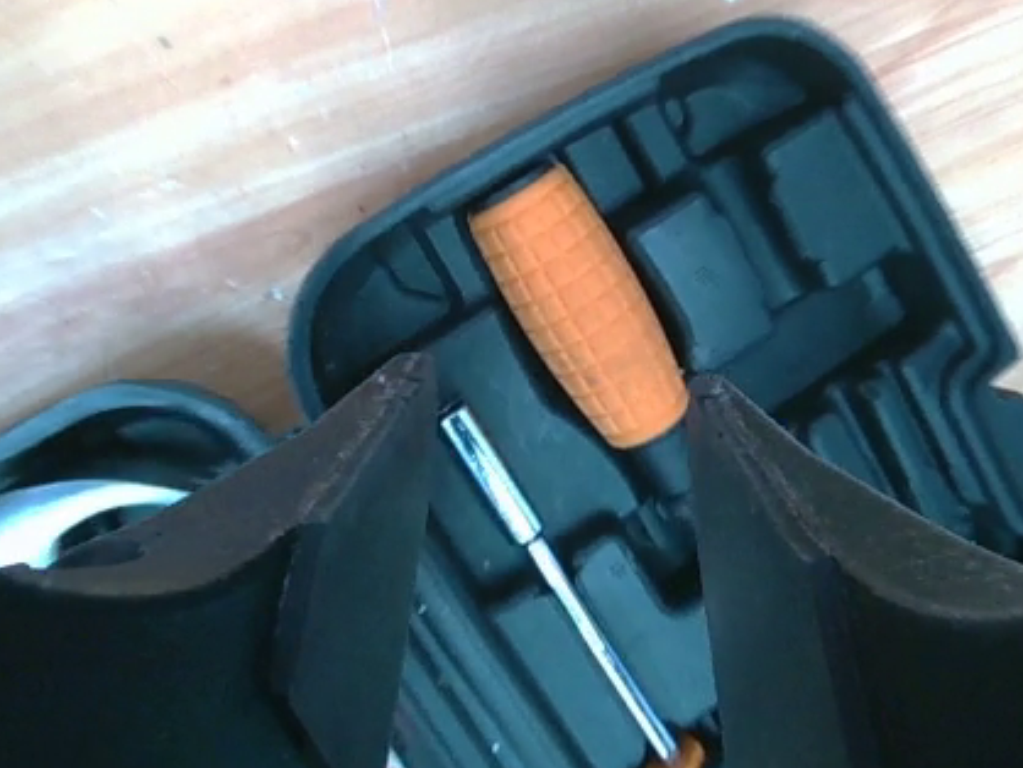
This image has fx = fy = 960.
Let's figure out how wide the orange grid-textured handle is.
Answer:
26 mm.
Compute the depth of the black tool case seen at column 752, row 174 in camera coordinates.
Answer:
220 mm.
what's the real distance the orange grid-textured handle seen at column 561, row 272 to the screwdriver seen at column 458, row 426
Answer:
40 mm.
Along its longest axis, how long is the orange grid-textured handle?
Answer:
60 mm.
